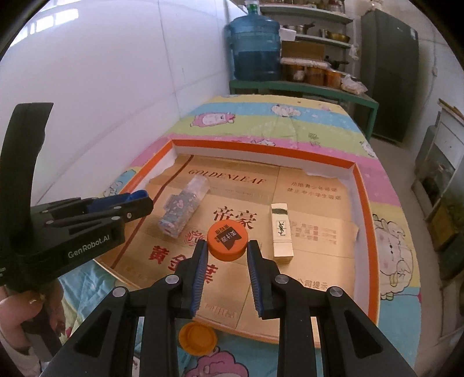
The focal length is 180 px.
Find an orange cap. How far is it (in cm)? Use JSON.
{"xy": [228, 239], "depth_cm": 12.1}
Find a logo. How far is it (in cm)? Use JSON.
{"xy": [282, 232], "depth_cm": 16.0}
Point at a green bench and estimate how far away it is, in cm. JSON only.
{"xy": [301, 86], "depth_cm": 70.3}
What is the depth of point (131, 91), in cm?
28.6
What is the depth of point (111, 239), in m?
0.09
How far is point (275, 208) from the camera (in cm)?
17.9
